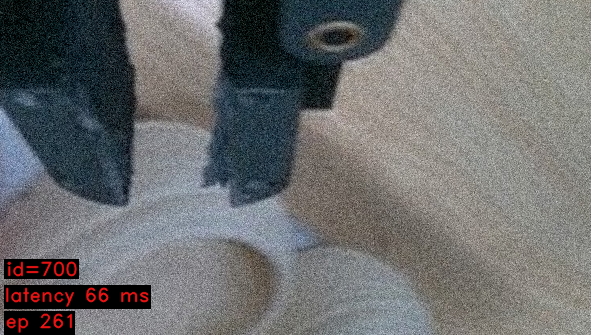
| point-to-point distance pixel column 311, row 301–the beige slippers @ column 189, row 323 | 5.4 cm |
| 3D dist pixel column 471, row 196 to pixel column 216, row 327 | 14.9 cm |
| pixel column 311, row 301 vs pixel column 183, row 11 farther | Pixel column 311, row 301 |
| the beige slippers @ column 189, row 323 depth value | 26.0 cm |
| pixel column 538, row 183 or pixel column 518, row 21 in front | Pixel column 518, row 21 |
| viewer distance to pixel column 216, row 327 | 25.5 cm |
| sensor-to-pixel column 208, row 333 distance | 25.6 cm |
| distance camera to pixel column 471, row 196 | 34.2 cm |
